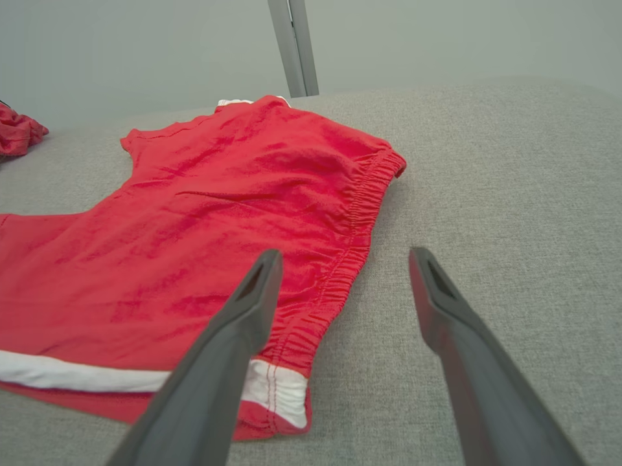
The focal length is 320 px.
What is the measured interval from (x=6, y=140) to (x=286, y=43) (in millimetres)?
503

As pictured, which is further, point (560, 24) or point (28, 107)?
point (28, 107)

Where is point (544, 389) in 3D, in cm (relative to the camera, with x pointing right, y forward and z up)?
(10.6, 13.5, -7.2)

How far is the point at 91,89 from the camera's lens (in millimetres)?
768

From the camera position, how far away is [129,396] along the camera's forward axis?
0.16m

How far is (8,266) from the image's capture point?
25.2 centimetres

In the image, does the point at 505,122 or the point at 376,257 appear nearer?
the point at 376,257

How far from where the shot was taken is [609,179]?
8.40 inches

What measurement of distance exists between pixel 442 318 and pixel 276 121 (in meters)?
0.28

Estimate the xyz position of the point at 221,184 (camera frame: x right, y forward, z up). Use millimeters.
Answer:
(-63, 231, 35)

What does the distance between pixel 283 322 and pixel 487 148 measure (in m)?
0.23

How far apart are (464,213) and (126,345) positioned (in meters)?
0.21

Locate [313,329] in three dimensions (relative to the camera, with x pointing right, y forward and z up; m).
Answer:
(0.001, 0.140, -0.042)

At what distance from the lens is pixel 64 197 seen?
31.5 centimetres

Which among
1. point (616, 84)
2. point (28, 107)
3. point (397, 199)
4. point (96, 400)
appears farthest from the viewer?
point (28, 107)

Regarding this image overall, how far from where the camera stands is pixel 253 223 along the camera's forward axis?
0.21m

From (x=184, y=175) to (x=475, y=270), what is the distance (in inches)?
9.77

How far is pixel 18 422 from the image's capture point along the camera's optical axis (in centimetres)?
18.1

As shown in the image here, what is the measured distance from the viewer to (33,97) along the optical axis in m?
0.79

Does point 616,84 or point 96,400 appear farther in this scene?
point 616,84

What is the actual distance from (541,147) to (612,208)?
80 millimetres

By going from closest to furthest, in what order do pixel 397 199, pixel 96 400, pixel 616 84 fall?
pixel 96 400 → pixel 397 199 → pixel 616 84

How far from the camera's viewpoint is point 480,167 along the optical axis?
243mm
